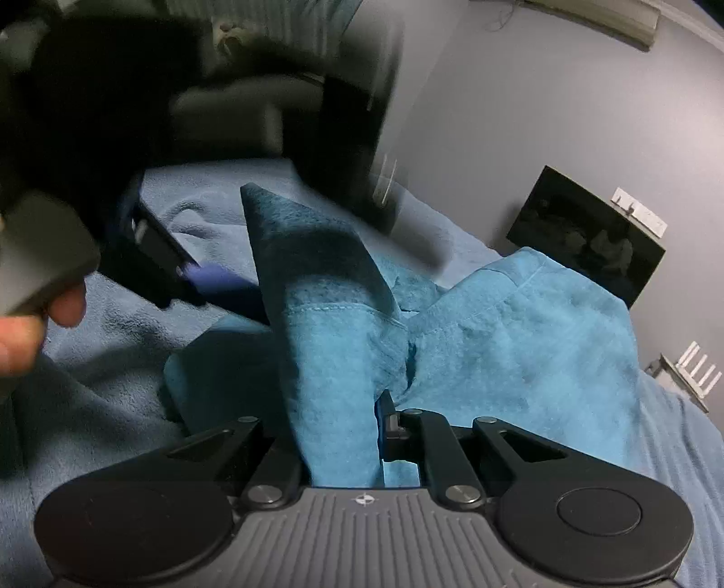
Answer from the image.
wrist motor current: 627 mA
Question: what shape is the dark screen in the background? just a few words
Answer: a rectangle

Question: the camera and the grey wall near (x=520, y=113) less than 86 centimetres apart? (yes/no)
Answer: No

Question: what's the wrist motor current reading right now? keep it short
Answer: 627 mA

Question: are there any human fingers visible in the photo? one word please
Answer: yes

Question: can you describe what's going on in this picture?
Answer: a black gripper is holding up part of a light blue piece of fabric, which is lying on a bluish-grey cover. a hand with a dark, blurry device is on the left. behind it all there's a grey wall with a dark screen on it.

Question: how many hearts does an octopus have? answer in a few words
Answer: three hearts

